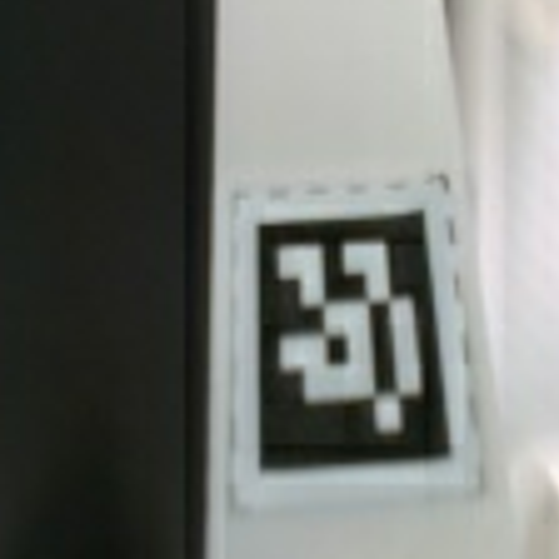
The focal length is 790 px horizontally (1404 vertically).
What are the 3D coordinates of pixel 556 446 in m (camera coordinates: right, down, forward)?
(0.087, 0.029, 0.242)

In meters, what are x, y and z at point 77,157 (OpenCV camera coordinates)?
(-0.061, -0.021, 0.242)

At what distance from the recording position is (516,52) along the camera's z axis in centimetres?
24.5

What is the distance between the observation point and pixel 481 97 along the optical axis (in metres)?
0.244

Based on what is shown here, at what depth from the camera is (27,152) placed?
0.793ft

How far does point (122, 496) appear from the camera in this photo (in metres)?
0.240

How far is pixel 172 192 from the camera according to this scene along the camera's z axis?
0.795ft

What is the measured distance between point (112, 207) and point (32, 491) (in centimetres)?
5.4

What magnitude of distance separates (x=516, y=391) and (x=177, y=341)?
0.106m

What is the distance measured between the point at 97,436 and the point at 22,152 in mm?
53

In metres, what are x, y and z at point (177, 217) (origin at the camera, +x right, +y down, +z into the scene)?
(-0.031, -0.011, 0.242)

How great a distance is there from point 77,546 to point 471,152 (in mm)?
139

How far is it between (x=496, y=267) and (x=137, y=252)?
0.111 m

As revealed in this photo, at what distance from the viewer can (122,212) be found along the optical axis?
24.2 centimetres

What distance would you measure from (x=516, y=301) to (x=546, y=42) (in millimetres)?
46

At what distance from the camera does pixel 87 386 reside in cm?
24.0

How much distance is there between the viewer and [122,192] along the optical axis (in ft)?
0.794

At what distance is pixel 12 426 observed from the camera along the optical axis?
0.786ft
